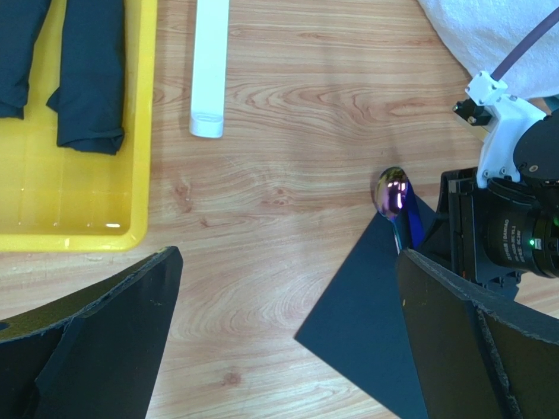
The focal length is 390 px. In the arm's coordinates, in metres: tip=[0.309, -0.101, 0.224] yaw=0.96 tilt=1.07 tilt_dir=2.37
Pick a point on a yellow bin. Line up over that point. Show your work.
Yellow bin: at (139, 125)
Going straight down, the gripper lands at: (221, 266)
Offset right in the picture ≈ -0.072 m
Offset up in the picture ≈ 0.100 m
Picture right, in the arm's axes = (cos(yaw), sin(yaw)) = (cos(0.96), sin(0.96)) = (0.574, 0.819)
Picture up, in the arm's axes = (-sin(yaw), cos(yaw)) = (-0.819, 0.574)
Move = offset right × picture right + offset up × picture up = -0.072 × (0.574, 0.819) + 0.100 × (-0.819, 0.574) = (-0.123, -0.002) m
Goal = tip + move = (0.309, -0.101) + (-0.123, -0.002) = (0.186, -0.103) m
Length of the move = √((-0.123)² + (-0.002)²) = 0.123 m
Lined up before moving (within 0.02 m)? 0.123 ≥ 0.02, so no
